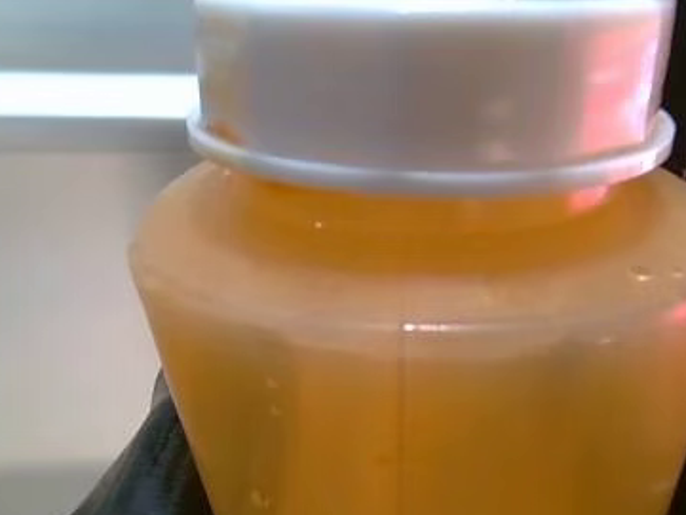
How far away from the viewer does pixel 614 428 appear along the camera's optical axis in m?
0.055

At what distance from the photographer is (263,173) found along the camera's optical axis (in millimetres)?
61

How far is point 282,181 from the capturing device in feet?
0.198

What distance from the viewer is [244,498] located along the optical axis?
5.9 cm

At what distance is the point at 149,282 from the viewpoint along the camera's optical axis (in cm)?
6.2

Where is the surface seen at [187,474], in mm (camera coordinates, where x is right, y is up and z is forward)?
(-13, -18, 62)

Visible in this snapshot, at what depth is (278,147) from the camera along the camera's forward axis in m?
0.060

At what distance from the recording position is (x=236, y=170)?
0.062 meters

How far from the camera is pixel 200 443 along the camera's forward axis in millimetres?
60

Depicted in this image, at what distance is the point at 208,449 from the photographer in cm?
6.0
